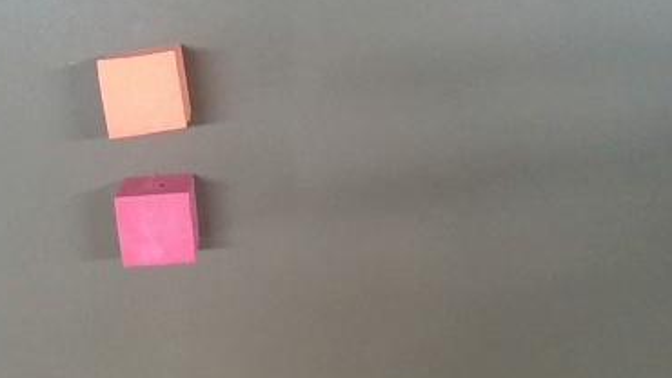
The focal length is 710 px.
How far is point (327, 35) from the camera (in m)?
0.580
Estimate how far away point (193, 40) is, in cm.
57.9
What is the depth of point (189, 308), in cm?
64.3
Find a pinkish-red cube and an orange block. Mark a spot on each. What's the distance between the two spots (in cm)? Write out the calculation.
Pinkish-red cube: at (157, 218), depth ≈ 55.8 cm
Orange block: at (140, 82), depth ≈ 52.5 cm
Difference across the image ≈ 10.3 cm
Depth difference = 55.8 − 52.5 = 3.3 cm
Total distance = √(difference across the image² + depth difference²) = √(10.3² + 3.3²) = 10.8 cm
